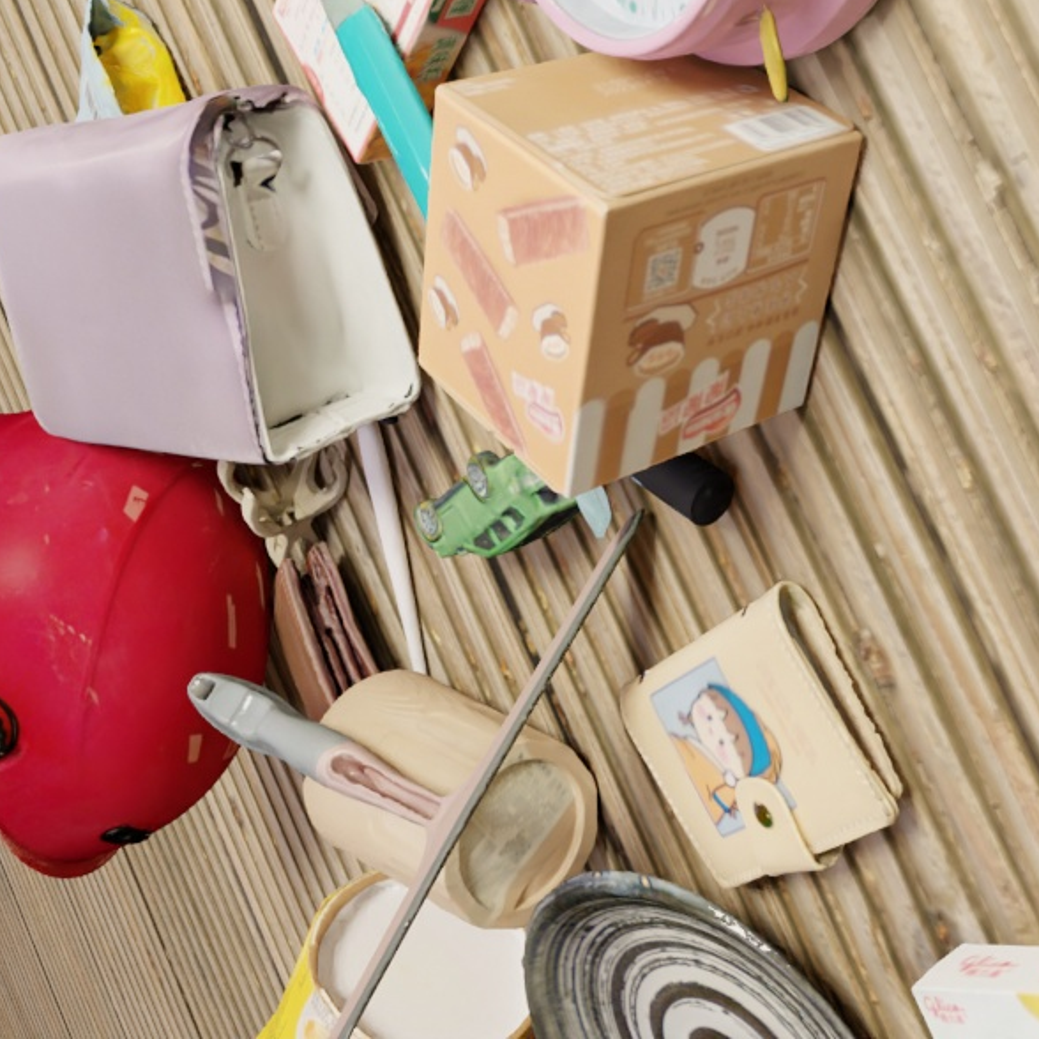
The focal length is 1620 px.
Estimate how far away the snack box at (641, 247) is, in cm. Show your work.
Endpoints: (421, 267), (838, 267)
Physical size ≈ 11.9 cm
Size in pixels = 838 − 421 = 417 px
Depth = focal length × physical size / size in pixels = 1620 × 11.9 / 417 = 46.2 cm
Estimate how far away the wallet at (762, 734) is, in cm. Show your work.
Endpoints: (701, 635), (835, 861)
Physical size ≈ 8.9 cm
Size in pixels = √((835 − 701)² + (861 − 635)²) = 263 px
Depth = focal length × physical size / size in pixels = 1620 × 8.9 / 263 = 54.8 cm
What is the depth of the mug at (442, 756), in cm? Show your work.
Endpoints: (322, 717), (591, 853)
Physical size ≈ 12.8 cm
Size in pixels = √((591 − 322)² + (853 − 717)²) = 301 px
Depth = focal length × physical size / size in pixels = 1620 × 12.8 / 301 = 68.9 cm
